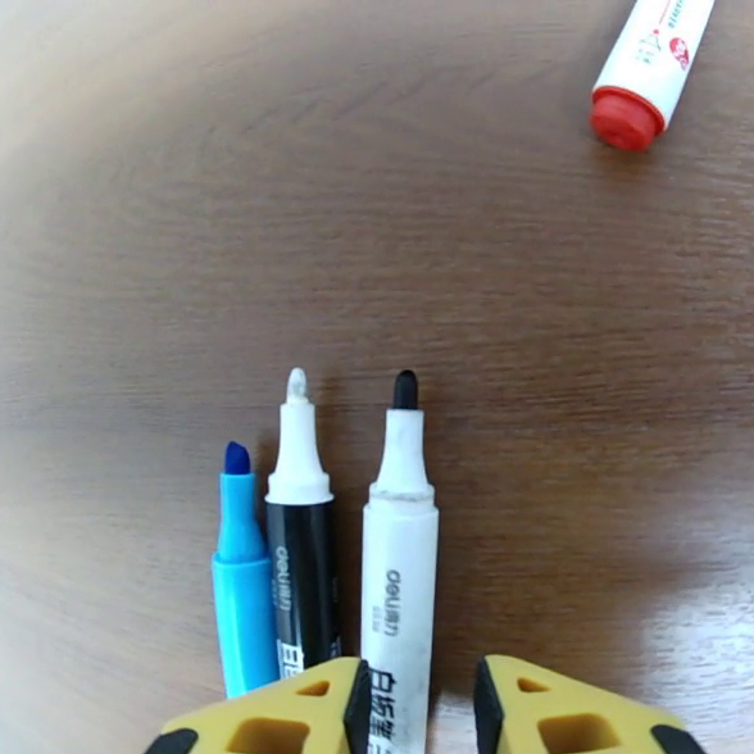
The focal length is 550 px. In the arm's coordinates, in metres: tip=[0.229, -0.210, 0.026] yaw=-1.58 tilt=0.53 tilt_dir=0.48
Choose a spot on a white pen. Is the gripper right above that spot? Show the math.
White pen: at (402, 516)
Where the gripper would land: (462, 630)
Gap right in the image ~ -0.009 m
Gap up in the image ~ 0.028 m
Image right, in the arm's axes = (cos(yaw), sin(yaw)) = (cos(-1.58), sin(-1.58)) = (-0.009, -1.000)
Image up, in the arm's axes = (-sin(yaw), cos(yaw)) = (1.000, -0.009)
Move = gap right * image right + gap up * image up = -0.009 * (-0.009, -1.000) + 0.028 * (1.000, -0.009) = (0.028, 0.009) m
New position = tip + move = (0.229, -0.210) + (0.028, 0.009) = (0.257, -0.201) m
Length of the move = sqrt(0.028**2 + 0.009**2) = 0.029 m
Lined up (within 0.02 m)? 0.029 >= 0.02, so no
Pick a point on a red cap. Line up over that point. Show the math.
Red cap: at (626, 123)
Where the gripper would land: (462, 630)
Gap right in the image ~ 0.034 m
Gap up in the image ~ 0.101 m
Image right, in the arm's axes = (cos(yaw), sin(yaw)) = (cos(-1.58), sin(-1.58)) = (-0.009, -1.000)
Image up, in the arm's axes = (-sin(yaw), cos(yaw)) = (1.000, -0.009)
Move = gap right * image right + gap up * image up = 0.034 * (-0.009, -1.000) + 0.101 * (1.000, -0.009) = (0.101, -0.035) m
New position = tip + move = (0.229, -0.210) + (0.101, -0.035) = (0.330, -0.245) m
Length of the move = sqrt(0.101**2 + (-0.035)**2) = 0.107 m
Lined up already (within 0.02 m)? 0.107 >= 0.02, so no
